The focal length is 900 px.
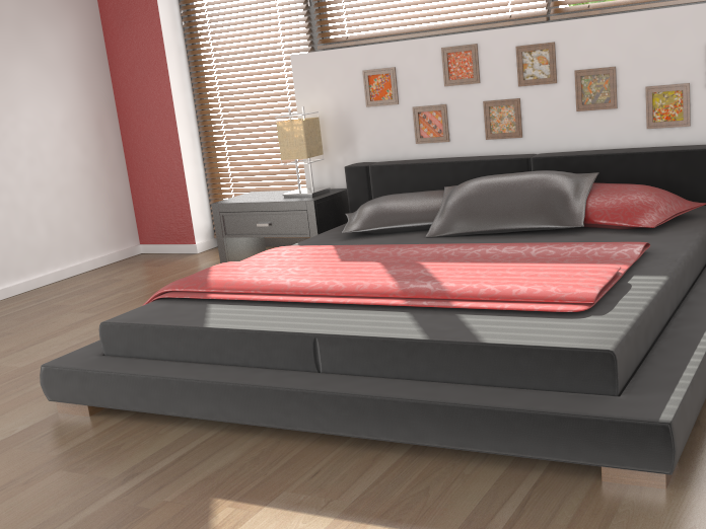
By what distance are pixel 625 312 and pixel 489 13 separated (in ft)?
8.89

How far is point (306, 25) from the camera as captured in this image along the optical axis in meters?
5.46

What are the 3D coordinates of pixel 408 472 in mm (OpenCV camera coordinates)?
(152, 574, 2454)

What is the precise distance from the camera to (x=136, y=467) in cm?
270

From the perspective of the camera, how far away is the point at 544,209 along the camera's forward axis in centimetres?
388

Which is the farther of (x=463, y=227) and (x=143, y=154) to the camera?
(x=143, y=154)

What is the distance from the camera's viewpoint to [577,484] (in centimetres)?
228

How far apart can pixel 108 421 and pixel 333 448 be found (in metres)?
0.91

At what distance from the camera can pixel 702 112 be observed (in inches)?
166

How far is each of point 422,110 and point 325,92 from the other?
0.62 meters

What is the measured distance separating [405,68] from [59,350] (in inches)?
91.5

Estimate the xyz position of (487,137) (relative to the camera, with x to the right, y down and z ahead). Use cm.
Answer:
(71, -67, 477)

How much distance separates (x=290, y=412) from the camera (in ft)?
8.83

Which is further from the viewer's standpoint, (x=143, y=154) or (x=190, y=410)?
(x=143, y=154)

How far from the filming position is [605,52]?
173 inches

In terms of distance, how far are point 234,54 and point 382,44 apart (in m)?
1.22

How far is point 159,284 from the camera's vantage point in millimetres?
5239

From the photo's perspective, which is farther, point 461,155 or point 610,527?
point 461,155

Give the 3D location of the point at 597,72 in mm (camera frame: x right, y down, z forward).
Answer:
(1194, -935, 4410)

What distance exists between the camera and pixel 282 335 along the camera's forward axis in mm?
2841

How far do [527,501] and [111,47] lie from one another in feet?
15.6

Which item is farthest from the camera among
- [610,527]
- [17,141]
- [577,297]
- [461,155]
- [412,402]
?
[17,141]

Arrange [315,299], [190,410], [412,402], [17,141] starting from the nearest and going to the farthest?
1. [412,402]
2. [190,410]
3. [315,299]
4. [17,141]
